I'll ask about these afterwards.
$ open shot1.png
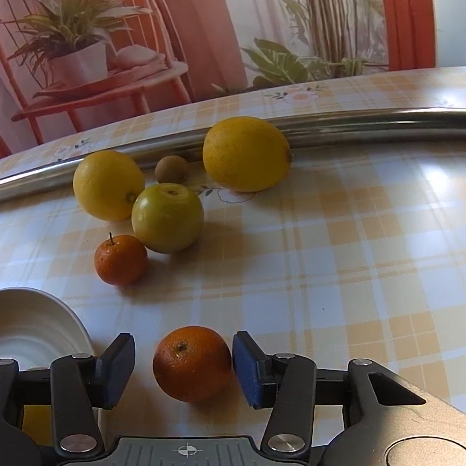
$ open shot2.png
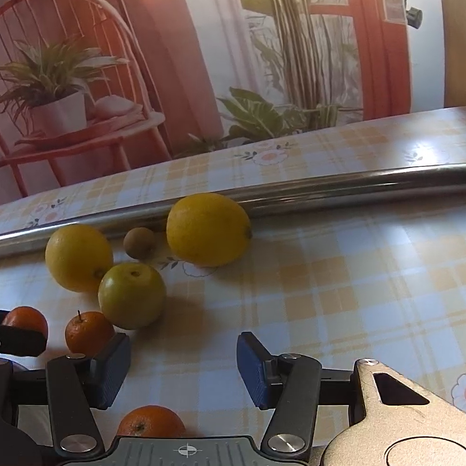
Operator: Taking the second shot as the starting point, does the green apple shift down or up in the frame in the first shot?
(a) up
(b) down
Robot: a
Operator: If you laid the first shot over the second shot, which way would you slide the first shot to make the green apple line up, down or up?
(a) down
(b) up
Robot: a
